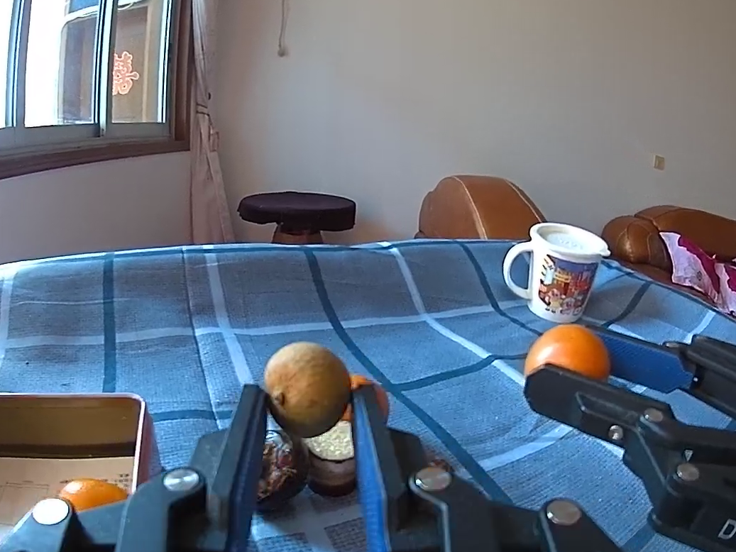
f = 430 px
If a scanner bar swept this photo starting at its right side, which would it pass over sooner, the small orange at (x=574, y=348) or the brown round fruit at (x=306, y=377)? The small orange
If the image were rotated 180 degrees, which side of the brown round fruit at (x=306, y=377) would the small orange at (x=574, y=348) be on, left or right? Left
